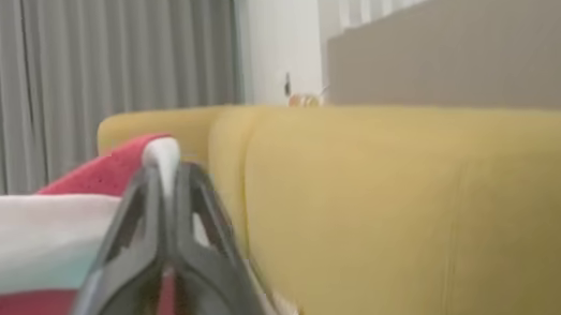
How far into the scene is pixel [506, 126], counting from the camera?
56.4 centimeters.

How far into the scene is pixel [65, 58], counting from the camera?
356.7 centimeters.

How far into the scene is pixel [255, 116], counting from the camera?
179.8 centimeters.

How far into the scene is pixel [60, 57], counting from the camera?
355.7 centimeters.

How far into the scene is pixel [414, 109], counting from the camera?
81.0 centimeters.

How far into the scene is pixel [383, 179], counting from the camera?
62.1 centimeters.

